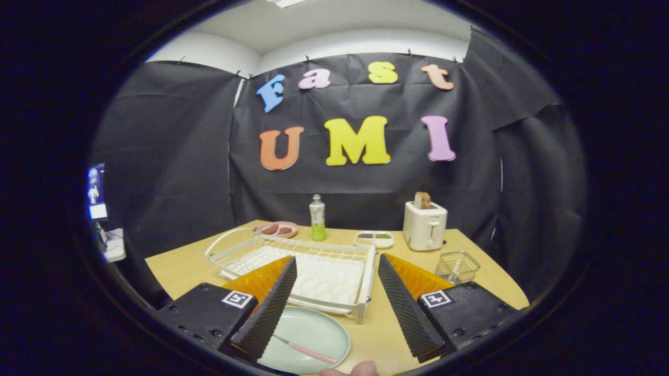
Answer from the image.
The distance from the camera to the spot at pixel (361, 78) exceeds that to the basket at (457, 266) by 44 centimetres.
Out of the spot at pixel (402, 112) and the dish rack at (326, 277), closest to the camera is the dish rack at (326, 277).
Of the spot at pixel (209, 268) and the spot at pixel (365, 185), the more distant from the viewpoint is the spot at pixel (365, 185).
